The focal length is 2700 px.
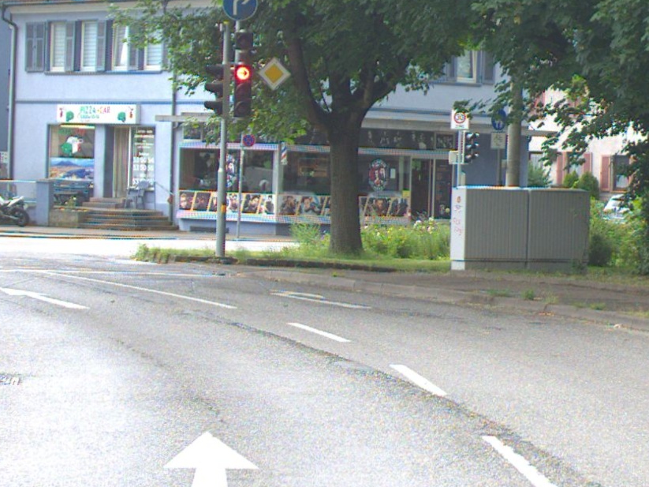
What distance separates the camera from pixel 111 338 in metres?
24.4

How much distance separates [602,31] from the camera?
3105 centimetres

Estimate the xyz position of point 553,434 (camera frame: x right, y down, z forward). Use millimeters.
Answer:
(1372, 1133, 16129)

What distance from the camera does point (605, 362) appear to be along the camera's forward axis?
22.2 meters

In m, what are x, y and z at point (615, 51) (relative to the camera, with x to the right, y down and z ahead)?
(3.37, -2.21, 31.25)

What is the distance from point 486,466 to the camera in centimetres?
1429

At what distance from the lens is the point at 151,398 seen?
18.1m

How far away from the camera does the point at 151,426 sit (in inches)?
638

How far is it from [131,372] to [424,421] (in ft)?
13.0

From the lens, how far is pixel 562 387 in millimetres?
19320

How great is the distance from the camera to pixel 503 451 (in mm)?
15045

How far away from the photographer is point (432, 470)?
14131 millimetres

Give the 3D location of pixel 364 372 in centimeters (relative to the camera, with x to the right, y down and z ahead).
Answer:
(31, 99, 2101)

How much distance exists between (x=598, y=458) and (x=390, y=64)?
34774 mm
